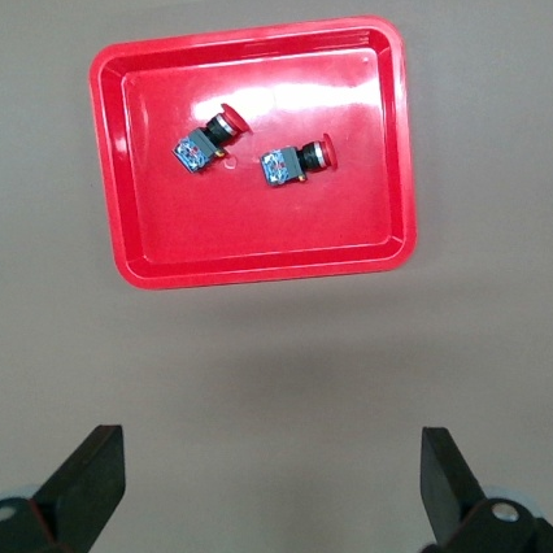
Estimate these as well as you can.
In reality, the red tray is 32.9 cm wide.
